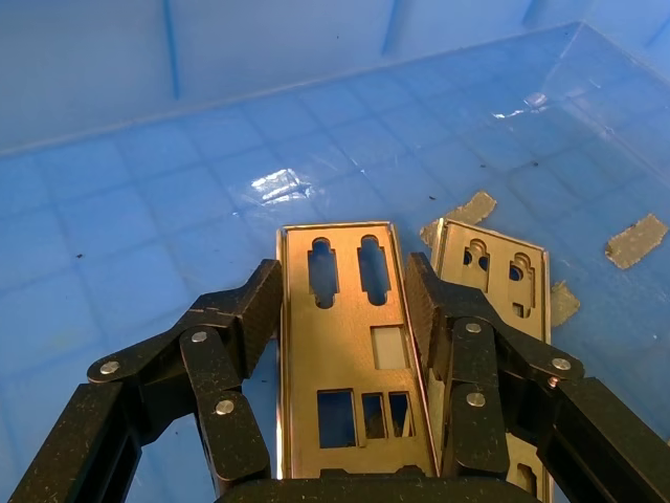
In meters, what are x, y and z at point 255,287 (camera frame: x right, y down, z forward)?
(-0.025, 0.011, 0.139)

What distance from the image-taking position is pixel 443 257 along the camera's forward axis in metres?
0.189

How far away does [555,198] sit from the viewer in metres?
0.235

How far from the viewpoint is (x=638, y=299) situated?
0.675ft

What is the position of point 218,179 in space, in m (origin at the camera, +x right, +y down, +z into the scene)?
(-0.054, -0.033, 0.207)

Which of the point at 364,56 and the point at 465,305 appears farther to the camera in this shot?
the point at 364,56

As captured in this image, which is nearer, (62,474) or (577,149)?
(62,474)

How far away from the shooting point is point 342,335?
0.535 ft

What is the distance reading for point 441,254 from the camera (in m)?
0.191

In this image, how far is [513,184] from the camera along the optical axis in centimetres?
23.6

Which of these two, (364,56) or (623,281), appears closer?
(623,281)

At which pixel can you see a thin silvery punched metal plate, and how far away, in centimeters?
(345, 346), 16.1 centimeters

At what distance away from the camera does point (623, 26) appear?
0.326 meters

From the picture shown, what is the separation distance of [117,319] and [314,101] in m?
0.154

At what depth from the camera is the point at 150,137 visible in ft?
0.704

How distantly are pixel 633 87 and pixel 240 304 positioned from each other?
0.310m

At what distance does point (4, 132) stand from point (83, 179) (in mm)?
39

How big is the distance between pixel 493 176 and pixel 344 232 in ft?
0.310
